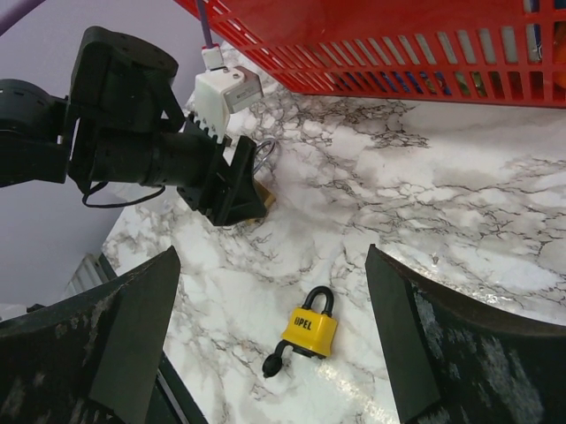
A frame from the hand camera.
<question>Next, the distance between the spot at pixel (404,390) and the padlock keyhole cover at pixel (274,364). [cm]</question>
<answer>Roughly 26.0 cm.</answer>
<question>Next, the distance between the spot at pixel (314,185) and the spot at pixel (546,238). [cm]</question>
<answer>Roughly 23.6 cm.</answer>
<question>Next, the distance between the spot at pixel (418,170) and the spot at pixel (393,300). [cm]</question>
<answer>Roughly 26.3 cm.</answer>
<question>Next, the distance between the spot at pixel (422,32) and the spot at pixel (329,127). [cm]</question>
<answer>Roughly 19.2 cm.</answer>
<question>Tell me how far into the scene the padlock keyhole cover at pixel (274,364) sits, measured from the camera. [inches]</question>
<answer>Approximately 13.4 in.</answer>
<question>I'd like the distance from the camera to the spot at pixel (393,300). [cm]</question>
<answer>Its depth is about 11.3 cm.</answer>
